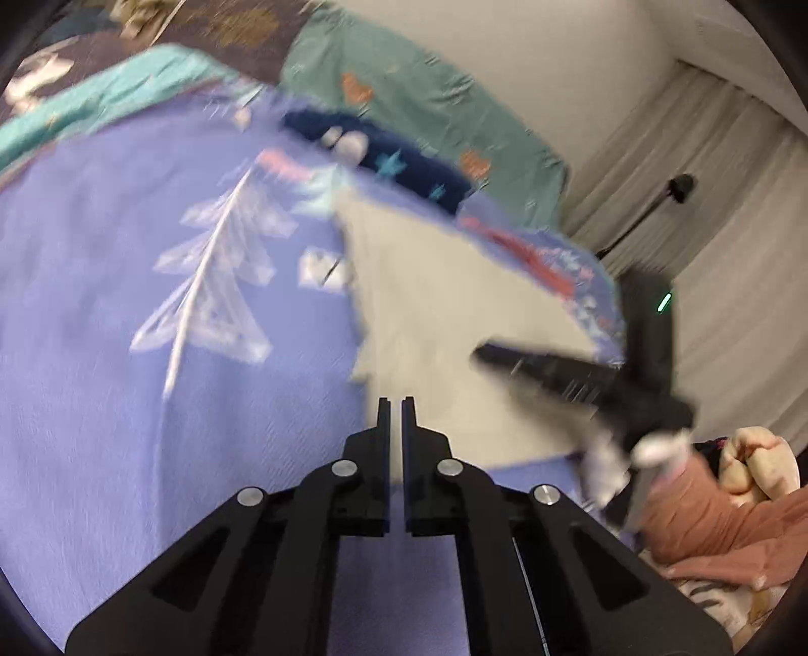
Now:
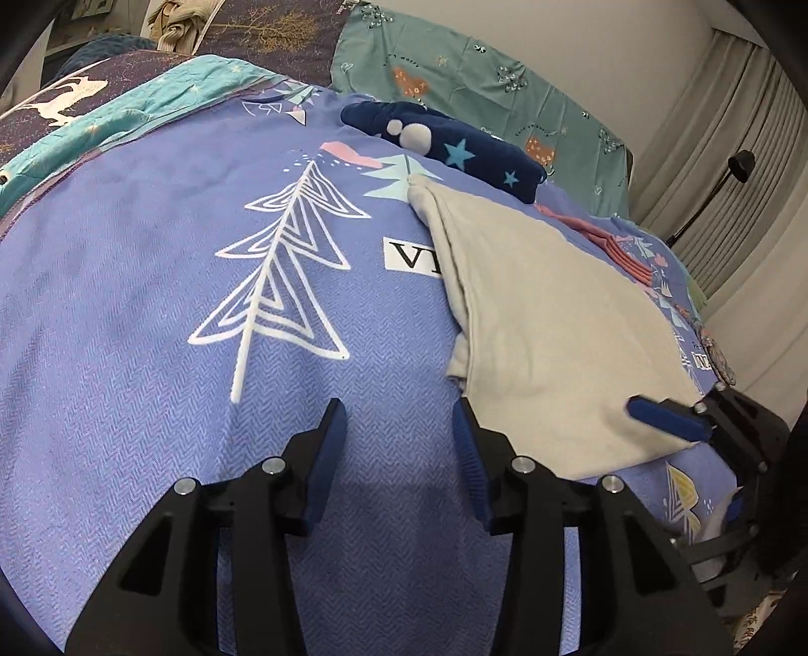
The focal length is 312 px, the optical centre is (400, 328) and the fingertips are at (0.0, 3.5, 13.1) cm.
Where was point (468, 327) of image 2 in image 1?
[374, 334]
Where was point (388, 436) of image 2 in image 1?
[292, 435]
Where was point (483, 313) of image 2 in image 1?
[389, 321]
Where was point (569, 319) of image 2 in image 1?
[474, 329]
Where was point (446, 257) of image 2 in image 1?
[361, 267]
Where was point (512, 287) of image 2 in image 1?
[420, 298]
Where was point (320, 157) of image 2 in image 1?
[258, 164]
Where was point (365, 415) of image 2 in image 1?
[276, 414]
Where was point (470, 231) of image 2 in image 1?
[386, 244]
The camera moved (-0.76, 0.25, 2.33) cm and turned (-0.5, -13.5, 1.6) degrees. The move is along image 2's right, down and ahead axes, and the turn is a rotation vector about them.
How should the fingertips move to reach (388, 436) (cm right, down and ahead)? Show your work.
Match in image 1: (292, 435)
Lens distortion: too large to triangulate
Estimated depth: about 11.8 cm
Right of the camera: about -0.5 cm
Down from the camera: about 4.3 cm
From the fingertips = (right, down, depth) - fingertips = (-0.5, 4.3, 11.8) - (0.0, 3.5, 13.1) = (-0.5, 0.8, -1.3) cm
Between the fingers? yes
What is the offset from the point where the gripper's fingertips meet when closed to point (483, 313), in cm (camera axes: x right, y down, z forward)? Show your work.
Match in image 1: (389, 321)
Lens distortion: too large to triangulate
Estimated depth: about 15.8 cm
Right of the camera = (x - centre x) * depth / focal length = (483 - 400) * 15.8 / 312 = 4.2 cm
Down from the camera = (y - centre y) * depth / focal length = (313 - 328) * 15.8 / 312 = -0.8 cm
From the fingertips = (right, down, depth) - fingertips = (4.2, -0.8, 15.8) - (0.0, 3.5, 13.1) = (4.2, -4.3, 2.7) cm
Between the fingers? no
